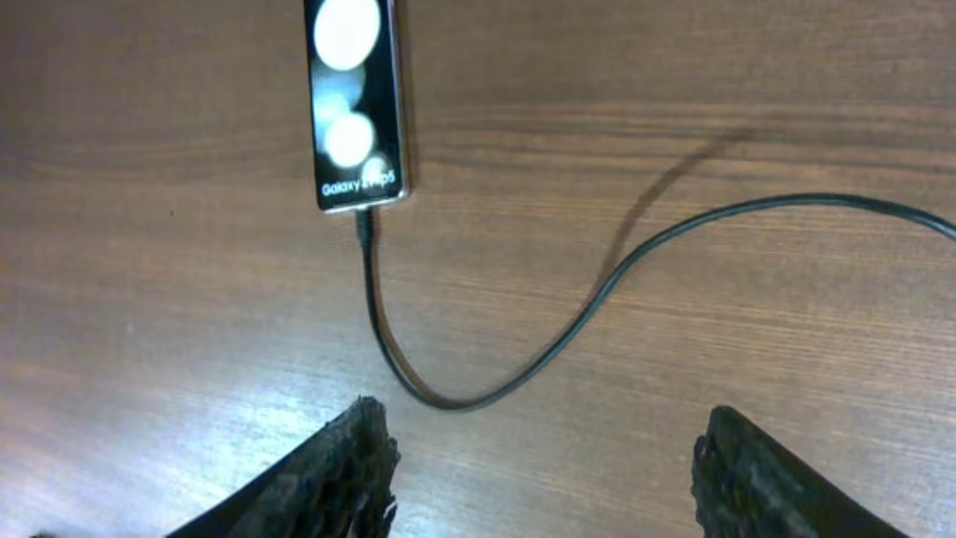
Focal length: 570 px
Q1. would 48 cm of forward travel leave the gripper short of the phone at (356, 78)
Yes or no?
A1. no

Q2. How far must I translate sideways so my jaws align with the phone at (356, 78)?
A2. Looks like 12.7 cm left.

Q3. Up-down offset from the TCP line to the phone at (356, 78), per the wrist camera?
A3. It's 0.6 cm up.

